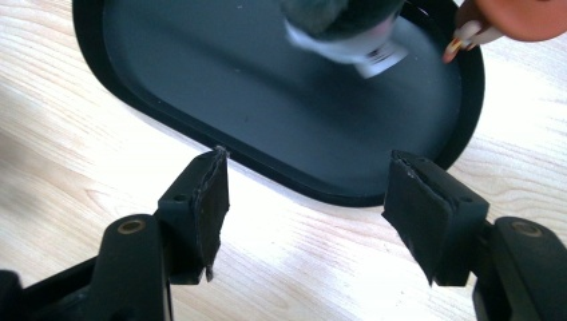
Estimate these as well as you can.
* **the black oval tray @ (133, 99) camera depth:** 0.230 m.
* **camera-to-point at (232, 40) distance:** 0.224 m.
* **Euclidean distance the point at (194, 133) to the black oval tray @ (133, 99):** 0.055 m.
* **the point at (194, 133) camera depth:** 0.231 m.
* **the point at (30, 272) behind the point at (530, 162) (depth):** 0.071 m.
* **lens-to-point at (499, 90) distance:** 0.200 m.
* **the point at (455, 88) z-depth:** 0.202 m.
